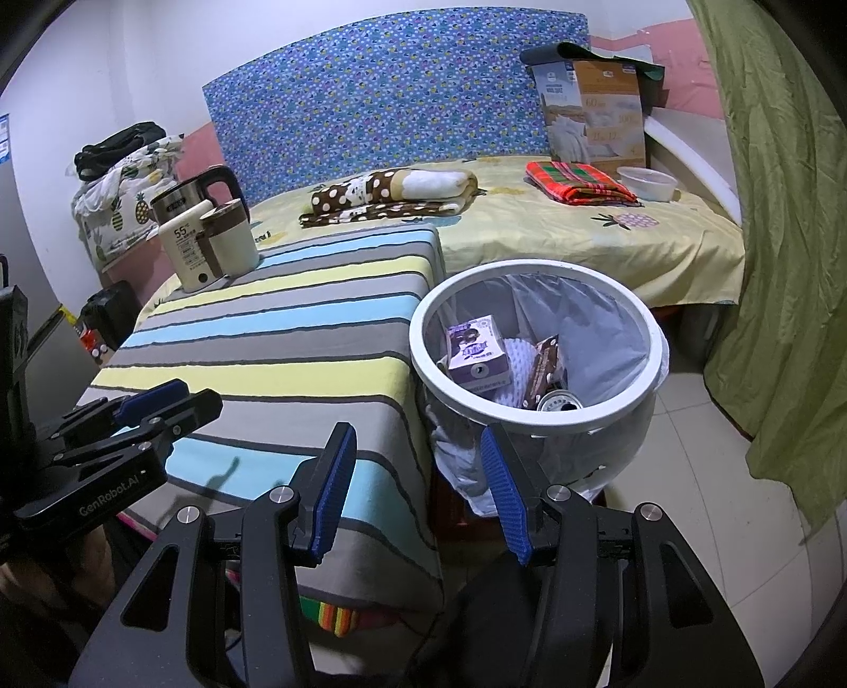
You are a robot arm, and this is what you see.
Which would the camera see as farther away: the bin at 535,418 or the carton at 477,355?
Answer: The carton is further away.
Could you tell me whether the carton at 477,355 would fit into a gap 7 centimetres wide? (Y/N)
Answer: Y
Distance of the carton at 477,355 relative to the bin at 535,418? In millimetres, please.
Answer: I get 88 millimetres.
